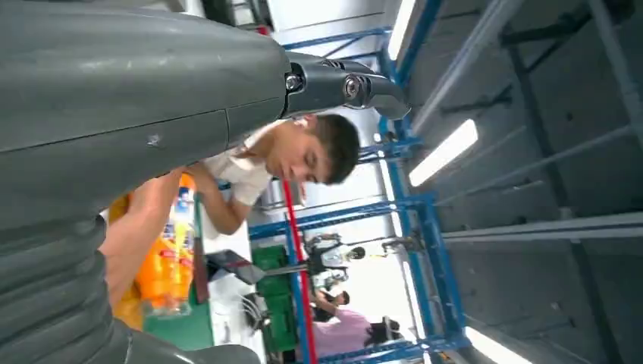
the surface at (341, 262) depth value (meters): 3.403
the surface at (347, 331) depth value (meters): 2.318
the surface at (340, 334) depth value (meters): 2.312
